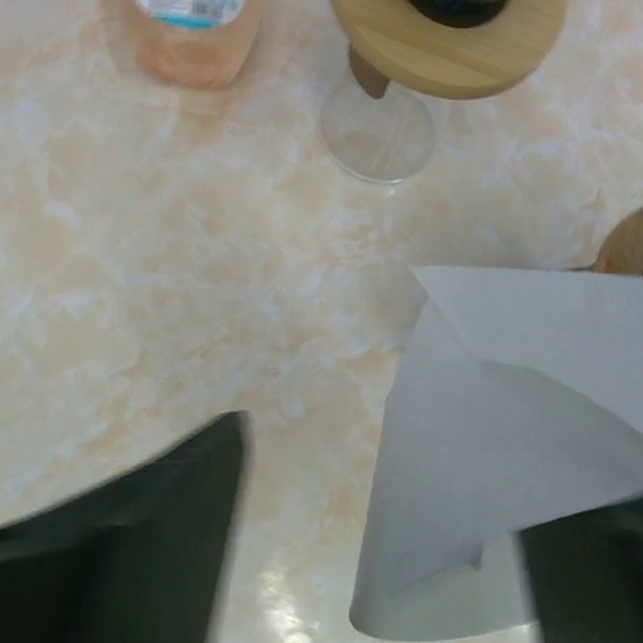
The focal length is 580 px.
How far forward must the end effector still travel before its fingertips draw even with the peach bottle? Report lengths in centimetres. Round it. Format: JSON
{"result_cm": 28}
Lateral offset direction of the peach bottle relative to the TCP: left or right? Format: JSON
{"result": "left"}
